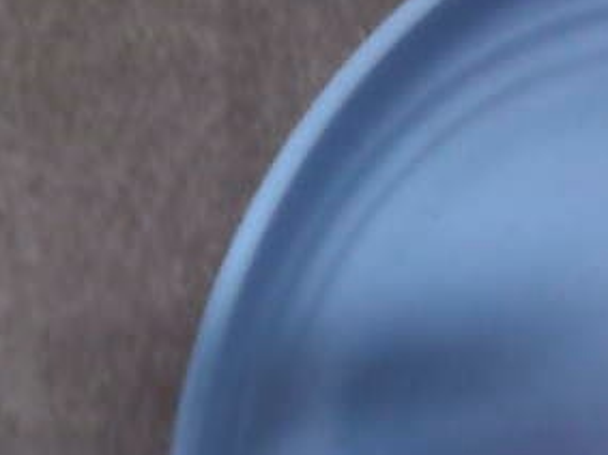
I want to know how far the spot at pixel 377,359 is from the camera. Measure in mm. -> approximately 132 millimetres
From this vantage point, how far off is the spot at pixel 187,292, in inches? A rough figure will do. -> approximately 6 inches
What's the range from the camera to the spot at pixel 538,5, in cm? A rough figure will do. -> approximately 13 centimetres
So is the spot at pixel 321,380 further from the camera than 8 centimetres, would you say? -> yep
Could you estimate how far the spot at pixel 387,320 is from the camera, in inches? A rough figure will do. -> approximately 5 inches
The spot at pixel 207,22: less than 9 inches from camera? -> yep
